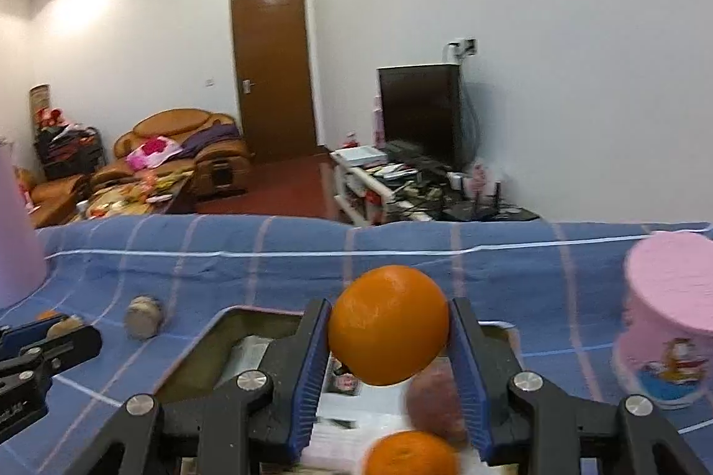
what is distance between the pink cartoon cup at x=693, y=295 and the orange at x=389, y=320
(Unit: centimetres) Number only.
18.5
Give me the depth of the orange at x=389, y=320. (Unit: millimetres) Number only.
106
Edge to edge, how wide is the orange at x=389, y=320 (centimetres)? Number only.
3.8
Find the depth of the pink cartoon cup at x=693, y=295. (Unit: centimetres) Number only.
16.2
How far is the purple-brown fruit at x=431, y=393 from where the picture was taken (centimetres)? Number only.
18.0
